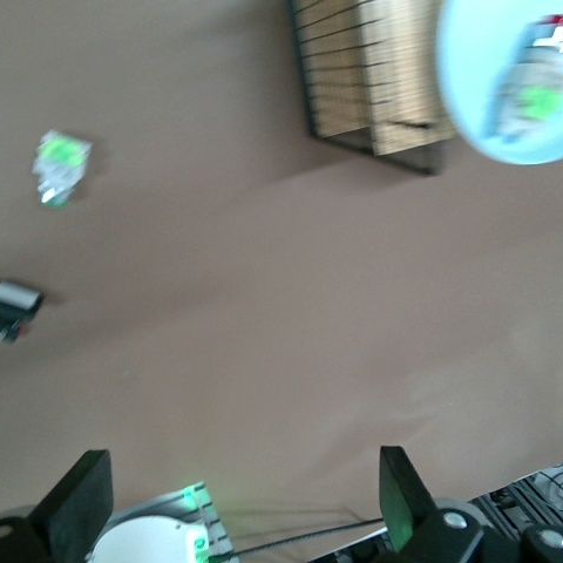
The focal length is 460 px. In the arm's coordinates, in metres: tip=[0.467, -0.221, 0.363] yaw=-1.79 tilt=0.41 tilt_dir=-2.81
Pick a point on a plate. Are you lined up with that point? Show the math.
Plate: at (482, 34)
Where the gripper would land: (190, 204)
Gap right in the image ≈ 0.217 m
Gap up in the image ≈ 0.152 m
Image right, in the arm's axes = (cos(yaw), sin(yaw)) = (cos(-1.79), sin(-1.79)) = (-0.217, -0.976)
Image up, in the arm's axes = (-sin(yaw), cos(yaw)) = (0.976, -0.217)
Move = gap right × image right + gap up × image up = 0.217 × (-0.217, -0.976) + 0.152 × (0.976, -0.217) = (0.101, -0.245) m
New position = tip + move = (0.467, -0.221) + (0.101, -0.245) = (0.568, -0.466) m
Distance to move = √(0.101² + (-0.245)²) = 0.265 m
Lined up (within 0.02 m)? 0.265 ≥ 0.02, so no
